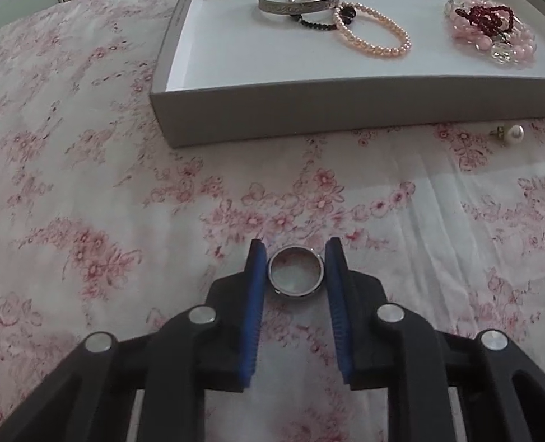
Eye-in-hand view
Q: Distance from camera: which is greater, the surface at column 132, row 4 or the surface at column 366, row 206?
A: surface at column 132, row 4
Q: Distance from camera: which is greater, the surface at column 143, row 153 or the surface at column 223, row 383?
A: surface at column 143, row 153
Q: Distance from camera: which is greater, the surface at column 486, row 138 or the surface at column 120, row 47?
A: surface at column 120, row 47
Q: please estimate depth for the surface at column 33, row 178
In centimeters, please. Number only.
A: 16.1
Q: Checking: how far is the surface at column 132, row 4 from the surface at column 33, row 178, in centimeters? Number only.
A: 21.5
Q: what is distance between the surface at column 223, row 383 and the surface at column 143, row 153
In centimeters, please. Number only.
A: 13.1
